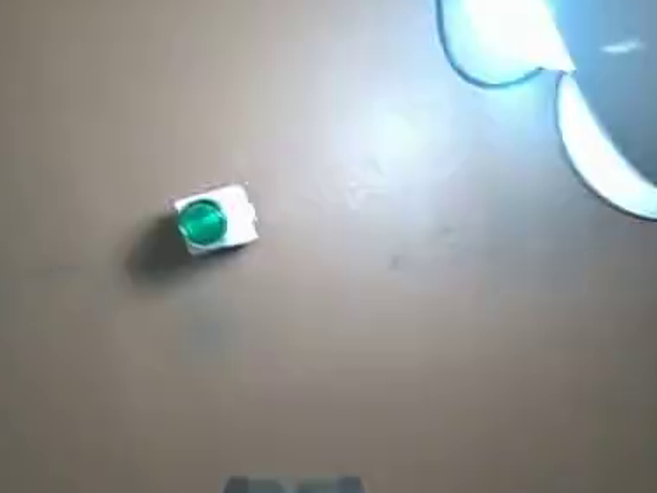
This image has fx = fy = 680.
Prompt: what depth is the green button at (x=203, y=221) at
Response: 33.5 cm.

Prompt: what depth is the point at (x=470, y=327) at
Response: 41.6 cm.

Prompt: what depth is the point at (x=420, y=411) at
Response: 42.0 cm.

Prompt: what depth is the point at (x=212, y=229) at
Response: 33.6 cm.

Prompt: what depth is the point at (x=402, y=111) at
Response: 40.7 cm.

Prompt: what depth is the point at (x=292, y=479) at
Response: 42.2 cm.

